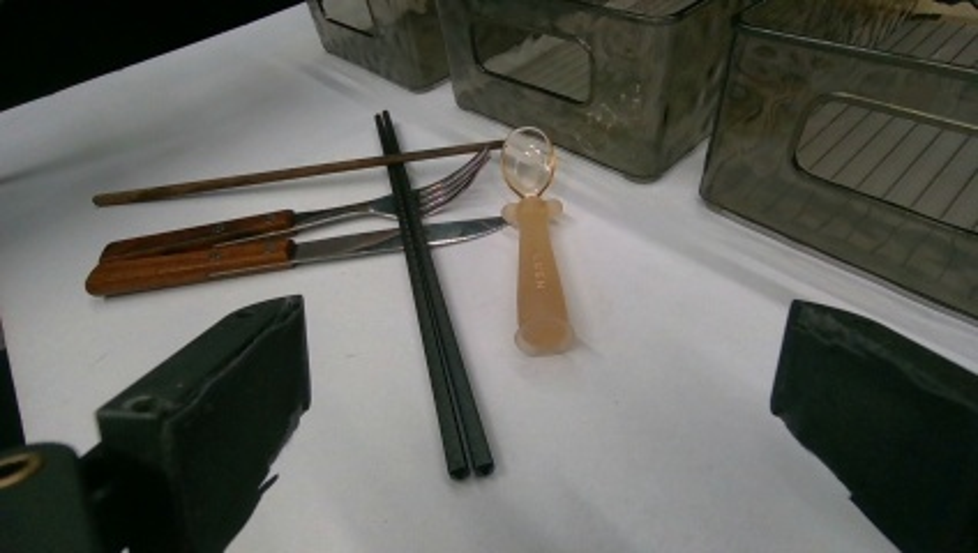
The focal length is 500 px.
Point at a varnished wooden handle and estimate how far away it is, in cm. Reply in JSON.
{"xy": [121, 277], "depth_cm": 23.5}
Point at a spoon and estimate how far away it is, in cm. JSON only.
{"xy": [545, 335], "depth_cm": 18.0}
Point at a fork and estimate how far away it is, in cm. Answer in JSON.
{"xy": [282, 224], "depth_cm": 24.8}
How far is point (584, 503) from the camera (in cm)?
14.5
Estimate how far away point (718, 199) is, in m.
0.214
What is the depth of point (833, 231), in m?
0.183
